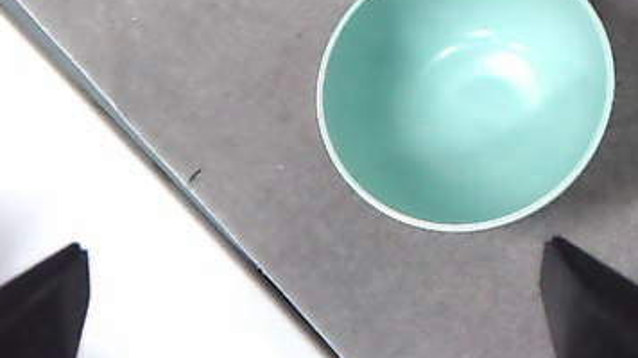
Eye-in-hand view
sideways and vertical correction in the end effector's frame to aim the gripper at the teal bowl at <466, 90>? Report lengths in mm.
To line the gripper up with the teal bowl at <466, 90> in its own frame, it should move 70 mm right and 71 mm down.

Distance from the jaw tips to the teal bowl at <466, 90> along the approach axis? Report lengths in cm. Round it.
Estimated 24 cm.

